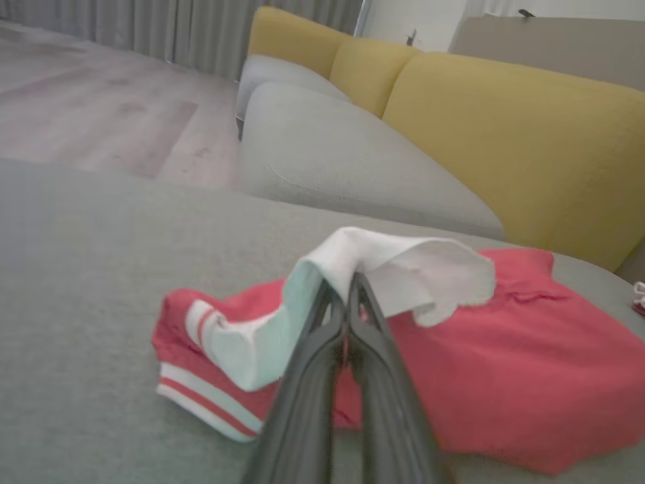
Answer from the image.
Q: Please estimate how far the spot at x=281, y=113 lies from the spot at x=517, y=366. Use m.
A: 0.845 m.
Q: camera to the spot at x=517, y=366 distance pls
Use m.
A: 0.168 m.
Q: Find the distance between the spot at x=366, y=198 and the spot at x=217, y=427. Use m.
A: 0.482 m.
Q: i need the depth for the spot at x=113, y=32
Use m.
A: 2.894 m.
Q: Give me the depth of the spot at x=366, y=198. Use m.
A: 0.578 m.
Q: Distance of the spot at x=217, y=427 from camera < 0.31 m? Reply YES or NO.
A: YES.
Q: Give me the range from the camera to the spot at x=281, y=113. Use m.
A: 0.880 m.
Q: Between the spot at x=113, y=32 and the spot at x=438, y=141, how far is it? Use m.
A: 3.179 m.
